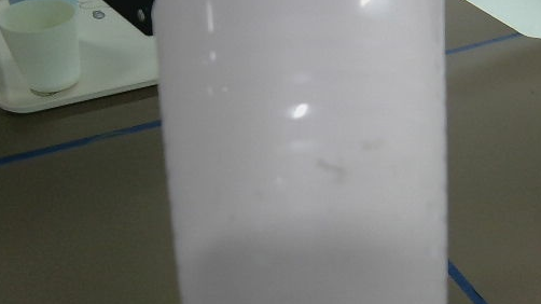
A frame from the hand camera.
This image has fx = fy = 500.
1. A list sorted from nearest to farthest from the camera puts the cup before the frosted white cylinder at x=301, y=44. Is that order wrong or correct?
wrong
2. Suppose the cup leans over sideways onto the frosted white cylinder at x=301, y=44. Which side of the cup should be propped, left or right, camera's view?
right
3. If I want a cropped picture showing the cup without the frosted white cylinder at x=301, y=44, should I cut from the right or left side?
right
